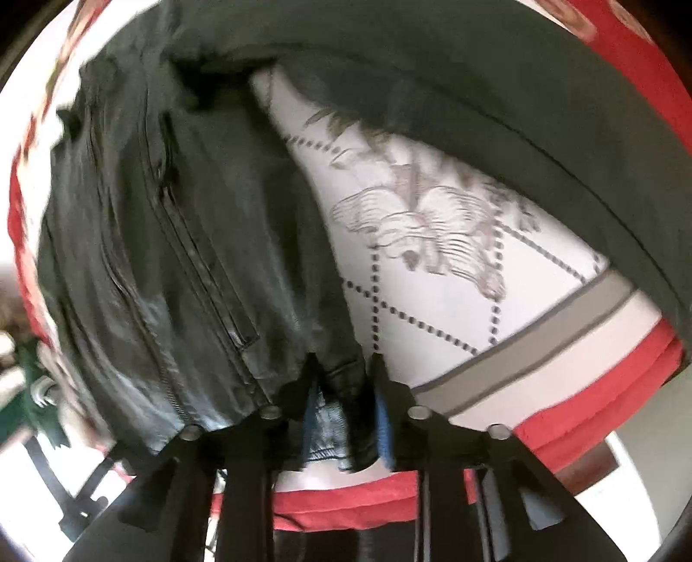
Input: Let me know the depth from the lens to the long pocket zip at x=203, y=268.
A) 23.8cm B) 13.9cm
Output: B
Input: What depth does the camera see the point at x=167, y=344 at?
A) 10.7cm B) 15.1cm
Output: B
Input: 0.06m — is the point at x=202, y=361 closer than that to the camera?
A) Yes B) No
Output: B
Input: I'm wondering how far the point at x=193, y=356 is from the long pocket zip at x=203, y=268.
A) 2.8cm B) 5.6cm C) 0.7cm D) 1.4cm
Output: B
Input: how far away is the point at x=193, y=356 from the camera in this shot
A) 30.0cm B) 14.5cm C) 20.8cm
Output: B
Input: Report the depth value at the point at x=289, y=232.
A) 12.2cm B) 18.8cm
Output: A
